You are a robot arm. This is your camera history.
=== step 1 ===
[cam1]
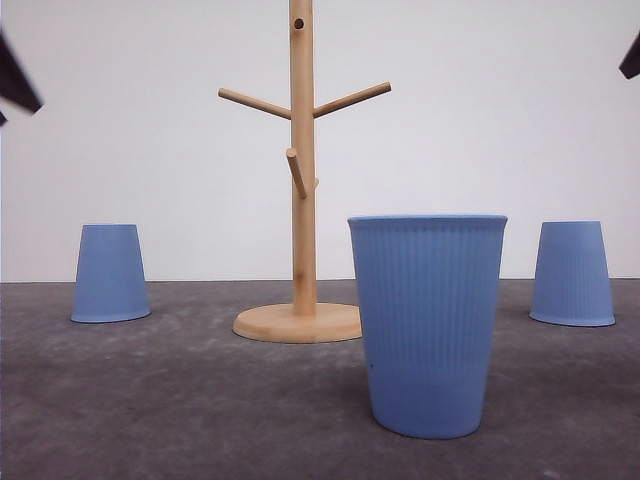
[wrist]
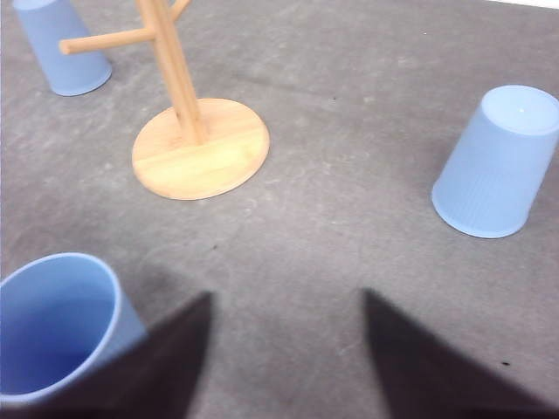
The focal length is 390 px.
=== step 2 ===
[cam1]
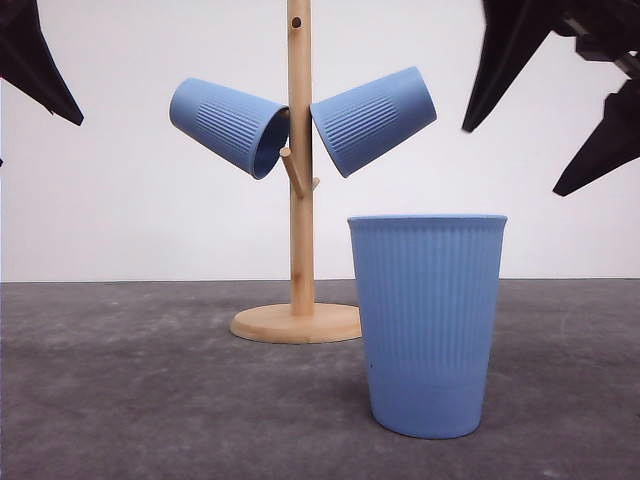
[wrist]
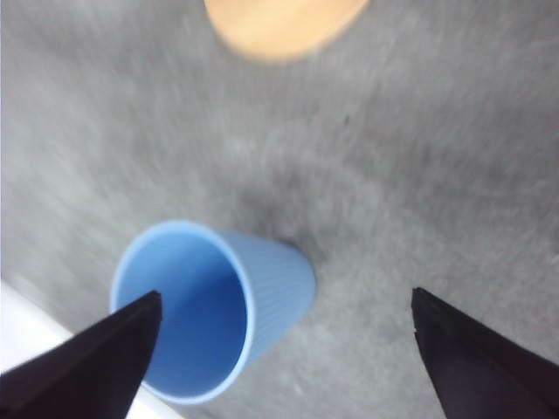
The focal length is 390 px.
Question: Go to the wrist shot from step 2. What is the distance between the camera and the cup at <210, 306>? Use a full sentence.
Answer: The distance from the camera to the cup at <210, 306> comes out to 10.2 inches.

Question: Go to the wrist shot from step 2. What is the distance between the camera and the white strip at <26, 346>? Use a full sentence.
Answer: The camera is separated from the white strip at <26, 346> by 15.5 inches.

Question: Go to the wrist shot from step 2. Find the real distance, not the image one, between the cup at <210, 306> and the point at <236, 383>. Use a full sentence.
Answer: The real-world distance between the cup at <210, 306> and the point at <236, 383> is approximately 2.9 inches.

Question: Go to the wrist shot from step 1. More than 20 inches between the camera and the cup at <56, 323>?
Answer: no

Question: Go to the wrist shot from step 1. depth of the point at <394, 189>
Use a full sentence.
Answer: The point at <394, 189> lies at roughly 15.4 inches from the camera.

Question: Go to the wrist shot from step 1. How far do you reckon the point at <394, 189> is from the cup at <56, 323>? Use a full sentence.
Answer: The point at <394, 189> and the cup at <56, 323> sit about 12.0 inches from each other.

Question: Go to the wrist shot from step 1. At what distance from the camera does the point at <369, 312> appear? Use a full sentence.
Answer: The distance from the camera to the point at <369, 312> is 4.6 inches.

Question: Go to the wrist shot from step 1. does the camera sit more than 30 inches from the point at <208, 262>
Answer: no

